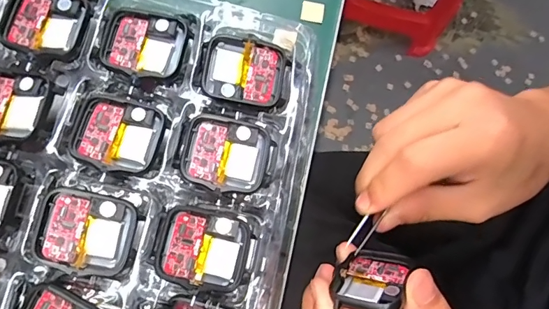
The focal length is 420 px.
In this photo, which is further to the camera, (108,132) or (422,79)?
(422,79)

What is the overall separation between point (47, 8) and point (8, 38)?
26mm

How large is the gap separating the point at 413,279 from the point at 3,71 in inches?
9.07

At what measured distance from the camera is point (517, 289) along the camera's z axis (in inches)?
14.47

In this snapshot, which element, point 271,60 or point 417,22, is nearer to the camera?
point 271,60

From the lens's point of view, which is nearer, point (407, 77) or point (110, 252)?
point (110, 252)

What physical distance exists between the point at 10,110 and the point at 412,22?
1.01m

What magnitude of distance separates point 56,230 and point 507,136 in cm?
22.2

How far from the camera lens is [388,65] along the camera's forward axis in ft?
3.78

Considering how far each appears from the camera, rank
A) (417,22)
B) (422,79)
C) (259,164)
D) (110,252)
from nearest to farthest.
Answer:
1. (110,252)
2. (259,164)
3. (417,22)
4. (422,79)

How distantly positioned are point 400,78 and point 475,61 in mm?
230

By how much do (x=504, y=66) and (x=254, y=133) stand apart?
1.19 metres

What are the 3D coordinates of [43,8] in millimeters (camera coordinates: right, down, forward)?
(-125, -79, 226)

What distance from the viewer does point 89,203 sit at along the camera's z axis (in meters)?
0.20

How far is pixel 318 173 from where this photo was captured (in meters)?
0.45

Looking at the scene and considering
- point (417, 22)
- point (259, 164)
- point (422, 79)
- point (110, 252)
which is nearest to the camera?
point (110, 252)

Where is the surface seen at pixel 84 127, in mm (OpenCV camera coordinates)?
(-97, -14, 211)

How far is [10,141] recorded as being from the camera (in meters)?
0.20

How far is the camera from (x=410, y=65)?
3.813ft

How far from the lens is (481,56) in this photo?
1.20 meters

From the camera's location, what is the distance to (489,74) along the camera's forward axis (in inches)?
46.97

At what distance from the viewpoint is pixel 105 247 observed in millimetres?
198

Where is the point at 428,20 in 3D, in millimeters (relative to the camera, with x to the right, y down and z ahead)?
(375, -326, 1058)
